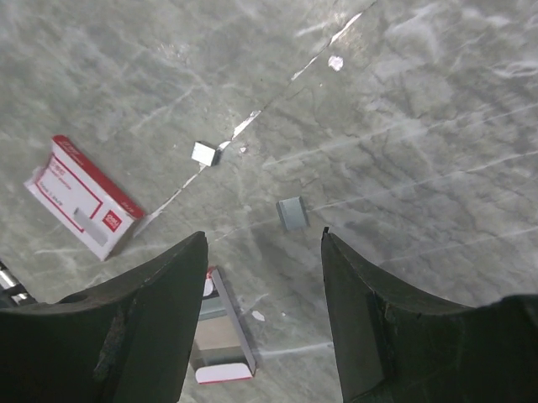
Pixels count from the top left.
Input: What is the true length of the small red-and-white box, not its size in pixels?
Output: 6.3 centimetres
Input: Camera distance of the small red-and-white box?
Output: 18.9 centimetres
